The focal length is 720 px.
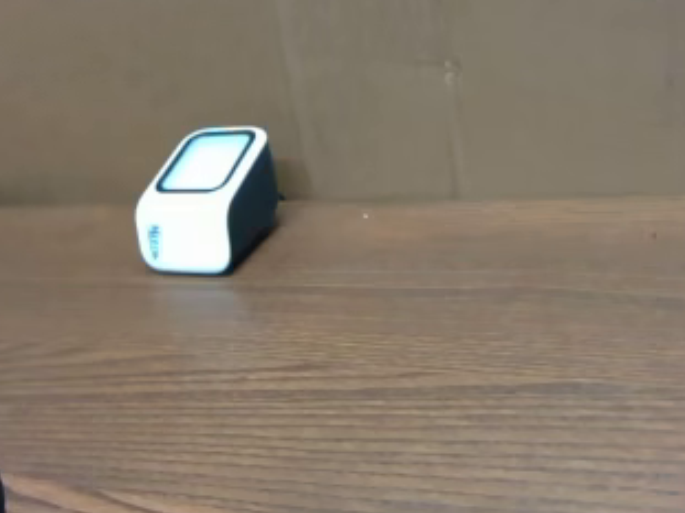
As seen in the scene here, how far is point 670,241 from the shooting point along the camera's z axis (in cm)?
51.2

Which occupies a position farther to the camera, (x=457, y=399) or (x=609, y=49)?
(x=609, y=49)

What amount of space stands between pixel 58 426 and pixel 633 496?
32.8 centimetres

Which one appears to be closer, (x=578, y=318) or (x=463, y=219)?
(x=578, y=318)

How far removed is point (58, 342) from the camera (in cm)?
53.7

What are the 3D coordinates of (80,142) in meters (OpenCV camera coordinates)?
(-0.285, -0.126, 0.786)

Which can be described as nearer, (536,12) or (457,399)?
(457,399)

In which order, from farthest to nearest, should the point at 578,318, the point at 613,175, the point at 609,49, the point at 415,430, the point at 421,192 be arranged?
the point at 421,192
the point at 613,175
the point at 609,49
the point at 578,318
the point at 415,430

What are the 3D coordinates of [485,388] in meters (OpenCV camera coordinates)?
(0.081, 0.074, 0.403)

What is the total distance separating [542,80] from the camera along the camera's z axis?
0.573 m

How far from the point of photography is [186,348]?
49.9 centimetres

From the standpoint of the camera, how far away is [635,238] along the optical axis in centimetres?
52.4

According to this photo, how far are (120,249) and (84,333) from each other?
0.150 m

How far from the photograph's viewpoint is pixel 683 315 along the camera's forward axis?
430 millimetres

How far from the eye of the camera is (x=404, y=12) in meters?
0.587

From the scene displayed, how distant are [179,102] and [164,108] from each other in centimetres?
2.1

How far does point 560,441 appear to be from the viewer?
0.355 metres

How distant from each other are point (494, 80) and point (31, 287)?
43.8 centimetres

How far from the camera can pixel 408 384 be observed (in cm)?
41.9

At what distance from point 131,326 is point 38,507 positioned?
0.174 metres

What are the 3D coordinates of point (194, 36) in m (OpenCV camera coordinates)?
(-0.138, -0.208, 0.672)

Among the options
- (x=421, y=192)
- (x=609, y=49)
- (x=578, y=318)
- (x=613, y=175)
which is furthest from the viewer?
(x=421, y=192)

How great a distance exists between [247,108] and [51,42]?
0.751 ft
